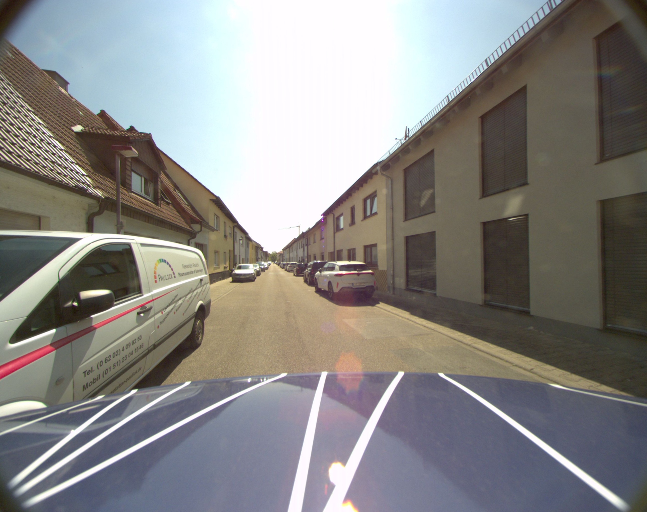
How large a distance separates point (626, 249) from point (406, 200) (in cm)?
641

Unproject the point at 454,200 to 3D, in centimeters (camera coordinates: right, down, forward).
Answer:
(395, -177, 691)

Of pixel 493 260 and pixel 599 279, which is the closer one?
pixel 599 279

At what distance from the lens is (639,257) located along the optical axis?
355cm

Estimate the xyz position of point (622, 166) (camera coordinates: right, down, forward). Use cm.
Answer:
(476, -146, 362)

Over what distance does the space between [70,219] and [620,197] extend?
10.5 meters

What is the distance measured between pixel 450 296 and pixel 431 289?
3.17ft

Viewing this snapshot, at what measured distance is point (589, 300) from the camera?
402 centimetres

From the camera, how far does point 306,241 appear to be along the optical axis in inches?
1510

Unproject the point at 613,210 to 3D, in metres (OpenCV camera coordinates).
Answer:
(4.84, -0.81, 3.81)

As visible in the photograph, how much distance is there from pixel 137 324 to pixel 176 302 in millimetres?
973

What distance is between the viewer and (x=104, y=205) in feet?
18.1

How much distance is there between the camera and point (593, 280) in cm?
398

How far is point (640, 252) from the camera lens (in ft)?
11.5

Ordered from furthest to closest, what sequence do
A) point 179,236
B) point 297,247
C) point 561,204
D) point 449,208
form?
point 297,247 > point 179,236 > point 449,208 > point 561,204

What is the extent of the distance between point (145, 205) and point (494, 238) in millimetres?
11445

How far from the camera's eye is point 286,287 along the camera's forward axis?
574 inches

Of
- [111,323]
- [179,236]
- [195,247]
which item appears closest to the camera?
[111,323]

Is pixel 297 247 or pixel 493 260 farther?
pixel 297 247

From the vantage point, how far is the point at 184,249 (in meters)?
11.4

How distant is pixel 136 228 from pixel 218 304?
3838 millimetres

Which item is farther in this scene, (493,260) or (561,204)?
(493,260)

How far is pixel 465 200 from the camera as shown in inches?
258
